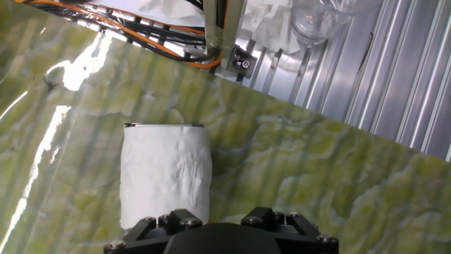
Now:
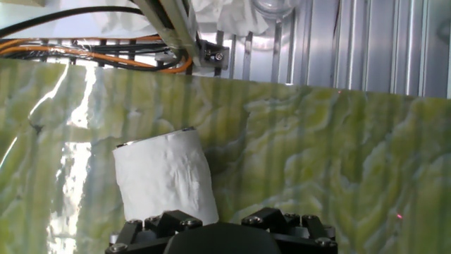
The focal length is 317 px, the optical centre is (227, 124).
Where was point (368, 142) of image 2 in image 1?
[364, 183]
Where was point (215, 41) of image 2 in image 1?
[245, 49]
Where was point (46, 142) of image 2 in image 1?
[55, 101]
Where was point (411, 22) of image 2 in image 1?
[430, 81]
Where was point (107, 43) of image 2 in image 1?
[141, 22]
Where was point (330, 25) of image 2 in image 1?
[356, 64]
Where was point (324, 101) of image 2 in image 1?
[333, 133]
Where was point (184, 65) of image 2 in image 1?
[210, 64]
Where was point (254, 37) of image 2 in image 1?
[283, 55]
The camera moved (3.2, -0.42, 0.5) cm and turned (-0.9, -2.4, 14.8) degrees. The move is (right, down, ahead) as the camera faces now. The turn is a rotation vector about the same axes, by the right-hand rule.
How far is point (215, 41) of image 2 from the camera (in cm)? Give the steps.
Same point in image 1: (245, 49)
Lens distortion: small
Corrected for the turn = (245, 49) rotated by (0.9, 2.4, -14.8) degrees = (238, 40)
Parallax in x = 238 − 215 = 23 px
Pixels from centre = 238 − 227 = 11 px
Depth = (focal length × move right − pixels from centre × move ahead) ÷ parallax = (317 × 3.2 − 11 × 0.5) ÷ 23 = (1014.4 − 5.5) ÷ 23 = 1008.9 ÷ 23 = 43.9 cm
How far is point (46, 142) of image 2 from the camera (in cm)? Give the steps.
Same point in image 1: (55, 101)
Lens distortion: small
Corrected for the turn = (55, 101) rotated by (0.9, 2.4, -14.8) degrees = (71, 139)
Parallax in x = 71 − 46 = 25 px
Pixels from centre = 71 − 227 = -156 px
Depth = (focal length × move right − pixels from centre × move ahead) ÷ parallax = (317 × 3.2 − (-156) × 0.5) ÷ 25 = (1014.4 − (-78)) ÷ 25 = 1092.4 ÷ 25 = 43.7 cm
